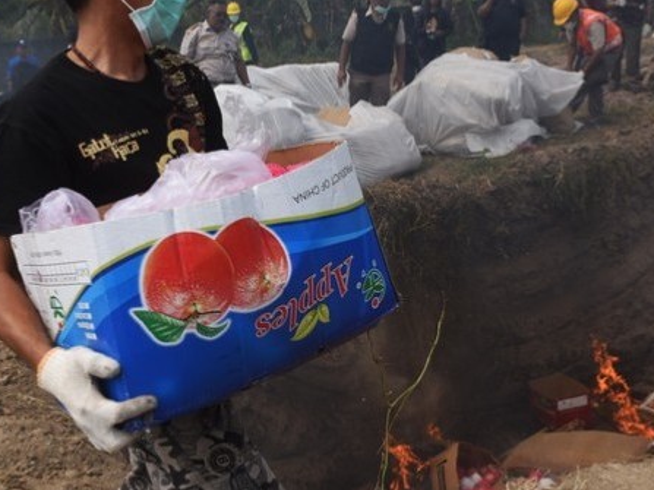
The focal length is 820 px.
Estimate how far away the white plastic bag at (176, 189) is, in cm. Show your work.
Endpoints: (105, 212), (270, 173)
True size ≈ 32.0 cm
Size in the image = √((270 - 105)² + (212 - 173)²) = 170 px
Distance from the camera = focal length · true size / size in the image = 820 · 32.0 / 170 = 154.4 cm
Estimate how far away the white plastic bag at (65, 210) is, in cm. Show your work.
Endpoints: (20, 223), (97, 209)
True size ≈ 14.4 cm
Size in the image = √((97 - 20)² + (223 - 209)²) = 78 px
Distance from the camera = focal length · true size / size in the image = 820 · 14.4 / 78 = 151.4 cm
